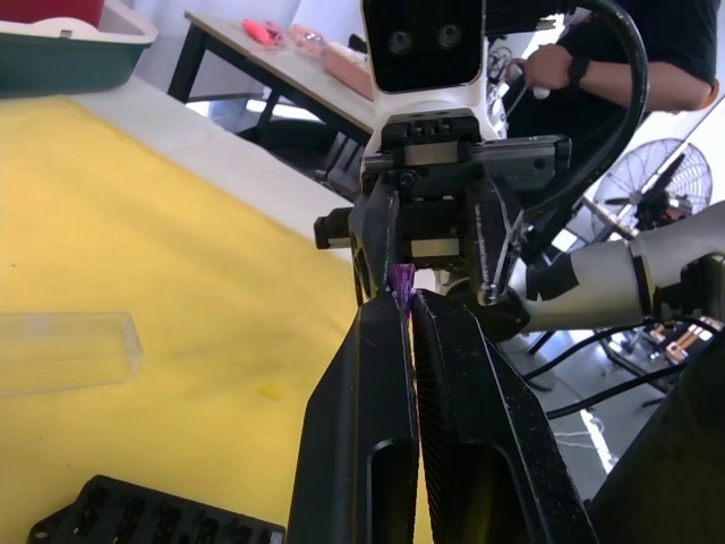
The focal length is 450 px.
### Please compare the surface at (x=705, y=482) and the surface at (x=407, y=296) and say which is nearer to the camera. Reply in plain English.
That would be the surface at (x=407, y=296).

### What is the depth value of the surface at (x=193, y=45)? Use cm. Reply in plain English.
99.8 centimetres.

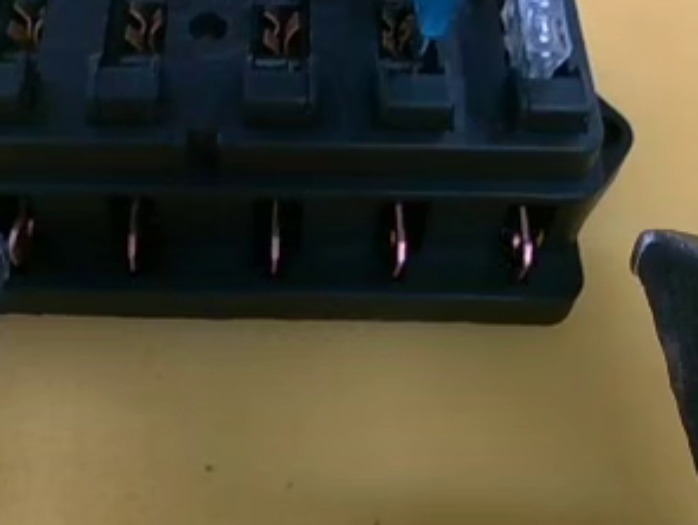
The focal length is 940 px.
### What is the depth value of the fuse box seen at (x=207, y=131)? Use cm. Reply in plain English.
10.1 centimetres.

